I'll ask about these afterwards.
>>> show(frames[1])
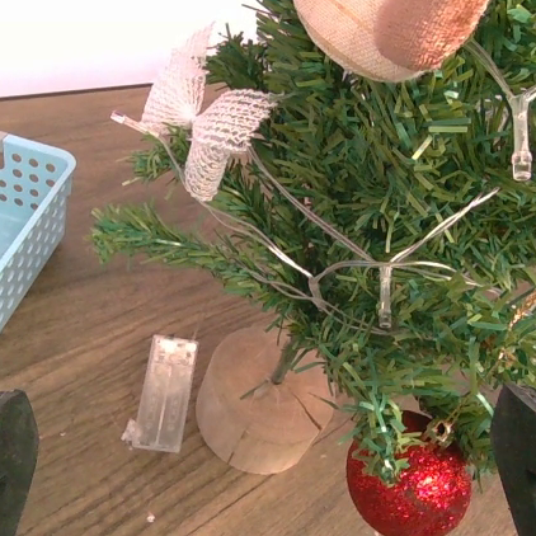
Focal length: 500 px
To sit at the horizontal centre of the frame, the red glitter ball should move left.
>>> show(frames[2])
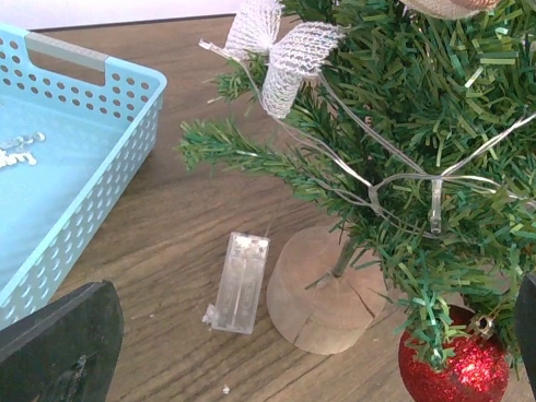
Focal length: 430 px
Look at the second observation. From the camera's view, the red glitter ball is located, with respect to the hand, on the right.
